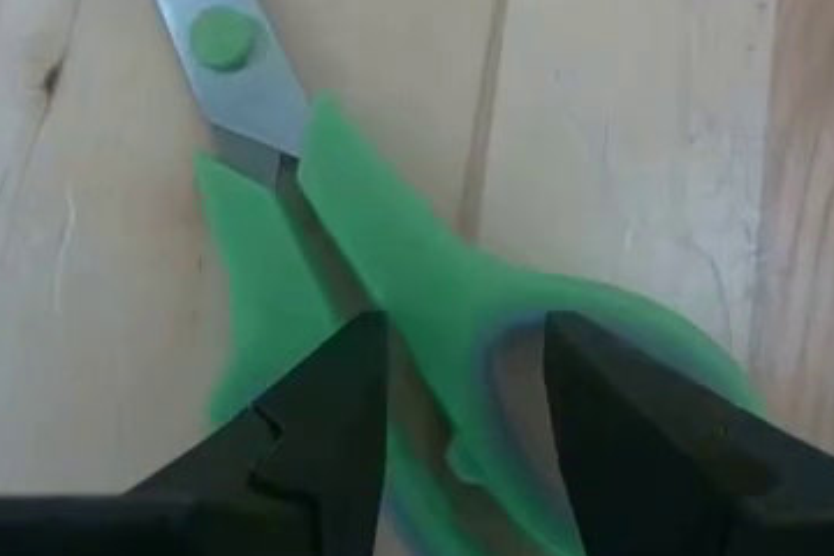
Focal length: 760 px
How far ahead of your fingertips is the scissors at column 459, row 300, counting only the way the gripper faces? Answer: 9 mm
